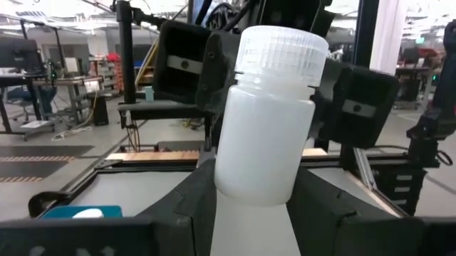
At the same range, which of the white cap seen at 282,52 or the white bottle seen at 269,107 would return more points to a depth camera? the white bottle
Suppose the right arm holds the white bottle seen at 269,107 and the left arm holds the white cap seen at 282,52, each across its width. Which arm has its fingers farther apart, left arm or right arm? right arm
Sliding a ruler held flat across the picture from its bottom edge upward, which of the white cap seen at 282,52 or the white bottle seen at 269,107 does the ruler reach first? the white bottle
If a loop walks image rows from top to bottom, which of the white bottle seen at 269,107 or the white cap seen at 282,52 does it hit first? the white cap
